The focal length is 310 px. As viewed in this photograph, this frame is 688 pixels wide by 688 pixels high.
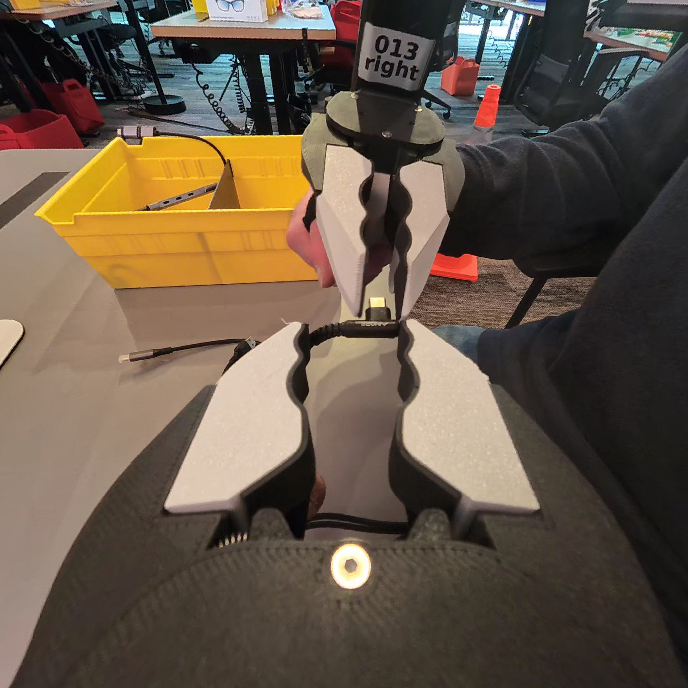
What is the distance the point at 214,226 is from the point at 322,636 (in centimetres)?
35.7

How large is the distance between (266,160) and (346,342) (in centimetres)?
32.0

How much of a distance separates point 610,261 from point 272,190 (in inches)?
17.63

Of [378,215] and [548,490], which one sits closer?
[548,490]

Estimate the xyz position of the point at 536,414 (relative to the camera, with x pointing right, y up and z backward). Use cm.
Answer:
(17.4, -6.3, -27.5)

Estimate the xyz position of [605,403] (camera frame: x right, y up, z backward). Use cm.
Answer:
(19.3, -4.4, -22.3)

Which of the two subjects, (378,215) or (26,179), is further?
(26,179)

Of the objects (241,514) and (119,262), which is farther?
(119,262)

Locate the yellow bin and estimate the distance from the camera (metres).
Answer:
(182,235), 0.339 metres

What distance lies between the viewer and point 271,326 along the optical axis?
358 millimetres

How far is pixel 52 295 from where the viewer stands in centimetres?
39.0

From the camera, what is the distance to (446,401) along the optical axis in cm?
8.4

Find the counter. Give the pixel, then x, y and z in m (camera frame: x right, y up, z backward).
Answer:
(81, 380), at (-0.253, -0.035, -0.311)

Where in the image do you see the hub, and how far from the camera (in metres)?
(179,198), 0.434 metres

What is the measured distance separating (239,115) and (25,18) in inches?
56.78

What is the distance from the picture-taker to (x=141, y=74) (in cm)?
365.5

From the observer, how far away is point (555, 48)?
6.234 ft

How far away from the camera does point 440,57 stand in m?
2.736

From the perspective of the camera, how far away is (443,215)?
0.157 metres

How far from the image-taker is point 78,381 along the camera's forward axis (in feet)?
1.017
